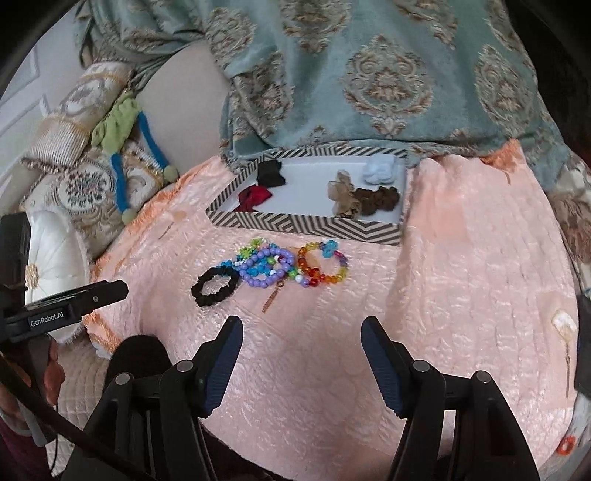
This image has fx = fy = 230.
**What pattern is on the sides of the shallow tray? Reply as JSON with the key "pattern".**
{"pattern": "diagonal stripes"}

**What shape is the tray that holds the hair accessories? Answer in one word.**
Rectangular

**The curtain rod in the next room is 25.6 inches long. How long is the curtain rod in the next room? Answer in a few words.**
25.6 inches

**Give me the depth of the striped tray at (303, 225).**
It's roughly 12.2 inches from the lens.

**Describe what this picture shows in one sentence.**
A gripper reaches over a pink quilted cover where colourful beaded bracelets lie in front of a shallow tray of hair accessories, with cushions and a patterned teal fabric behind.

